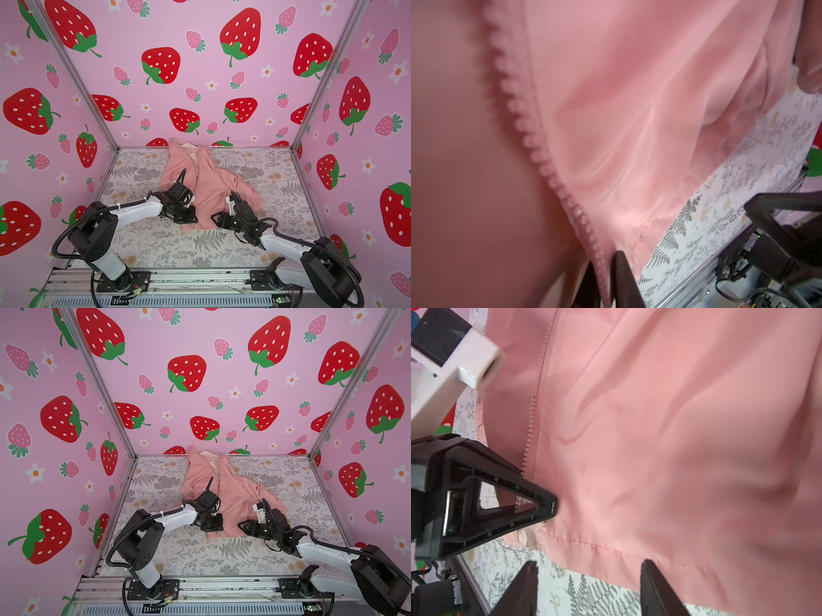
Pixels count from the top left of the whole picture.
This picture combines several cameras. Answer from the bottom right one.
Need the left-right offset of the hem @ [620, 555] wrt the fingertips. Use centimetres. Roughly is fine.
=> 2 cm right
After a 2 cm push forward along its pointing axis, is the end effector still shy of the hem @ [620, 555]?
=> yes
